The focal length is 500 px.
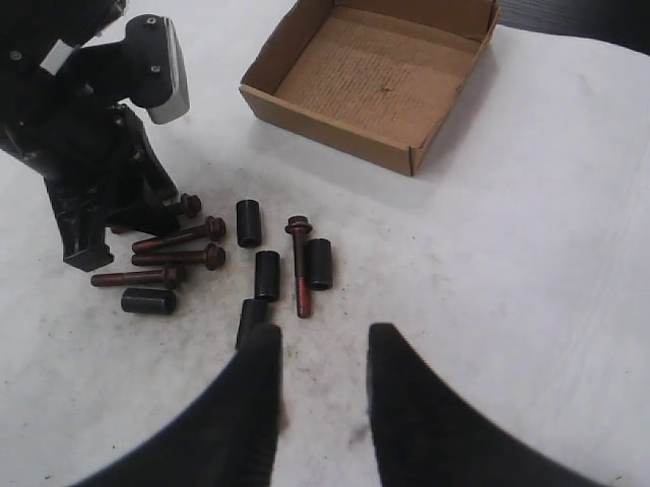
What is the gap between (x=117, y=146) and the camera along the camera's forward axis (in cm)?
31.0

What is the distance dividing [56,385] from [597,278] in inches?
14.94

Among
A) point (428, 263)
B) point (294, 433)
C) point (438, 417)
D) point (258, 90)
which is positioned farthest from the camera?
point (258, 90)

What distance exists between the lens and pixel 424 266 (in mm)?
349

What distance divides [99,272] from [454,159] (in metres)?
0.291

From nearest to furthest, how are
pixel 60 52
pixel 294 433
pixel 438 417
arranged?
1. pixel 438 417
2. pixel 60 52
3. pixel 294 433

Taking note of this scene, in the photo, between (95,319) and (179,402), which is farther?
(95,319)

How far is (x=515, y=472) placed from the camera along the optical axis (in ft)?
0.203

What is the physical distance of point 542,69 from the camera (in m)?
0.404

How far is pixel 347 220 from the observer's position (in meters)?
0.375

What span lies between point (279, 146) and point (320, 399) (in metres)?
0.205

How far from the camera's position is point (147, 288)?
377 mm

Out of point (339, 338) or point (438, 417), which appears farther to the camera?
point (339, 338)

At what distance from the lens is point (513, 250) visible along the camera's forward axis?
1.125ft

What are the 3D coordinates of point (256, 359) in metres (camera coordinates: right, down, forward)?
(-0.013, 0.026, 0.095)

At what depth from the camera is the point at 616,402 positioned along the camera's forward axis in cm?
29.2

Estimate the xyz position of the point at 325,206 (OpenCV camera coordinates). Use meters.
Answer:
(0.000, -0.012, 0.384)

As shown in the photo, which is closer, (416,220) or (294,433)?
(294,433)

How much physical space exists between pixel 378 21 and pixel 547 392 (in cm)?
33.6

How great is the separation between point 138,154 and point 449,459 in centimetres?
31.0

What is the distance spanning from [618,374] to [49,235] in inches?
16.87

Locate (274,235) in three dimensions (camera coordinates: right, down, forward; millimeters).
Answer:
(-39, 11, 380)

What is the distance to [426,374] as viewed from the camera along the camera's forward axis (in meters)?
0.091
